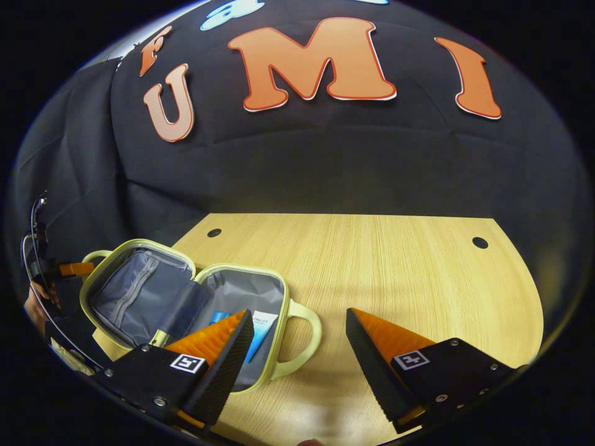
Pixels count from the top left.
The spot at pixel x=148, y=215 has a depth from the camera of 71.3 centimetres.
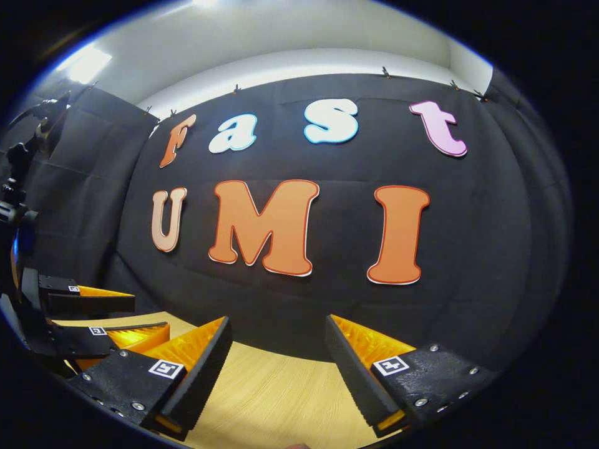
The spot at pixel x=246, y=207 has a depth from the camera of 59.6 centimetres.
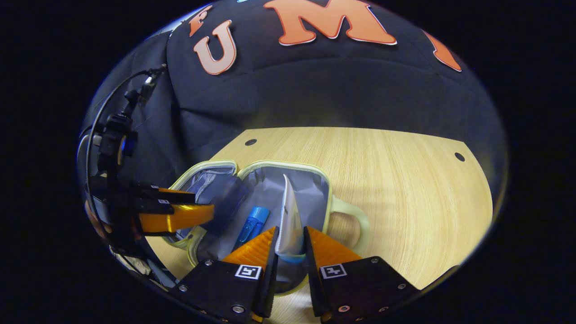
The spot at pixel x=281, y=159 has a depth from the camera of 44.8 centimetres.
